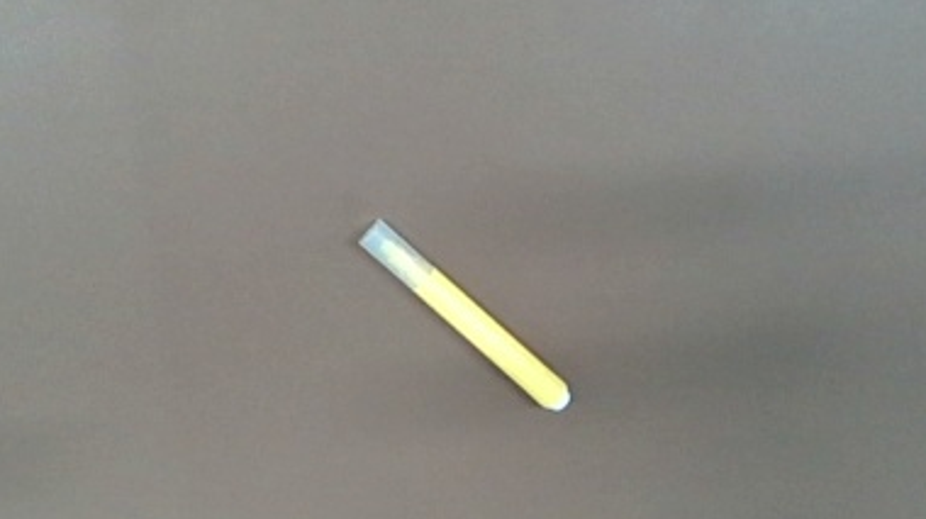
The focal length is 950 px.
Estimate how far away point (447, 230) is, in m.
0.453
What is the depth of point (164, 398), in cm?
46.9
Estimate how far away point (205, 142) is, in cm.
43.5
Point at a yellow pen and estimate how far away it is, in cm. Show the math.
Position in the image: (383, 244)
Opposite edges: (367, 229), (566, 405)
Apparent size = sqrt((566 - 367)^2 + (405 - 229)^2) = 266 px
Physical size: about 13.5 cm
Distance from the camera = focal length * physical size / apparent size = 950 * 13.5 / 266 = 48.2 cm
